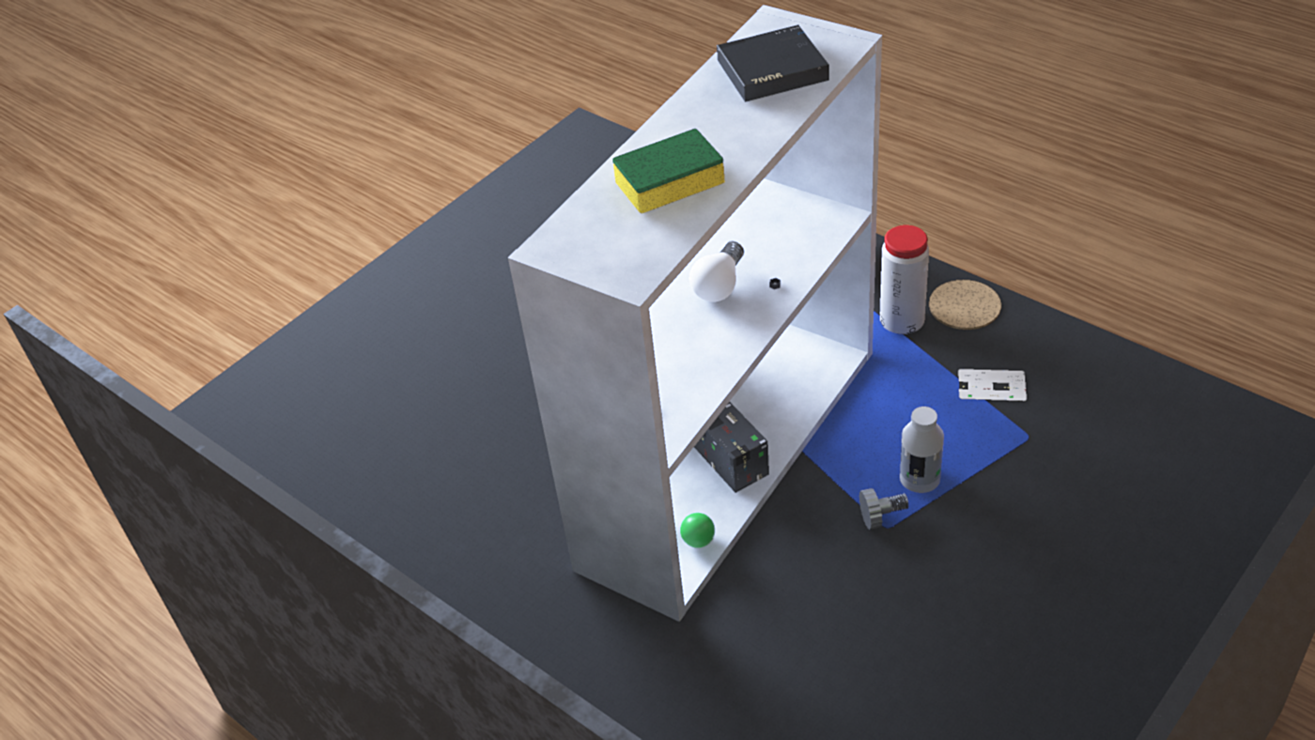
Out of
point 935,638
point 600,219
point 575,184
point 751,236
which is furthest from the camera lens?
point 575,184

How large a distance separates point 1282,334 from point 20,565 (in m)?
2.428

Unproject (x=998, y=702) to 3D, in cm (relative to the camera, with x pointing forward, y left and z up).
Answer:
(157.3, -37.4, -36.5)

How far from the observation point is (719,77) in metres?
1.581

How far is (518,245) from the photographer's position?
2197mm

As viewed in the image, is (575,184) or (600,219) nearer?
(600,219)

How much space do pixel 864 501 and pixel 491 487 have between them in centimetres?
48.0

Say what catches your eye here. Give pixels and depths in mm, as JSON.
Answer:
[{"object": "bottle", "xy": [921, 452], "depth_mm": 1734}, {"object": "bolt", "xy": [879, 506], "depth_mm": 1725}]

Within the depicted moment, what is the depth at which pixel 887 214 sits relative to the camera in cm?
314.0

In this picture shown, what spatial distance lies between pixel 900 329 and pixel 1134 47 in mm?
1892

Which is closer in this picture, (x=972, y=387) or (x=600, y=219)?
(x=600, y=219)

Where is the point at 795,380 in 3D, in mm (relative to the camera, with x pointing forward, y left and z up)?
(1923, -184, -14)

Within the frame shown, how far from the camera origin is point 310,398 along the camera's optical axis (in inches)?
78.73

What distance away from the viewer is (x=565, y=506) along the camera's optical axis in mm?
1653

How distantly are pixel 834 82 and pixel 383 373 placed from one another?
808 mm

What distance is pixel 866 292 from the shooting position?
1.874 meters

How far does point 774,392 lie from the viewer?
75.25 inches

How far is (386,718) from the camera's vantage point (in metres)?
1.717
